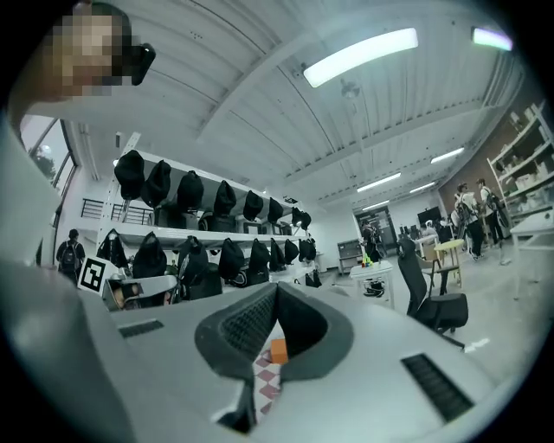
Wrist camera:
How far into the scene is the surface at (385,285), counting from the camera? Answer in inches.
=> Depth: 85.1 inches.
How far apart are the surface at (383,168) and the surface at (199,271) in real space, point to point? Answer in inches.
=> Best guess: 165.4 inches.
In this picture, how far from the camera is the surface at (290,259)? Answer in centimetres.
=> Looks like 123.8 centimetres.
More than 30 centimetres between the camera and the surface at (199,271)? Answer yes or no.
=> Yes.
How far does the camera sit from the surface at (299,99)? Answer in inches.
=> It's roughly 47.5 inches from the lens.
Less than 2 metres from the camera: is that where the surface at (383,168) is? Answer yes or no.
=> No.
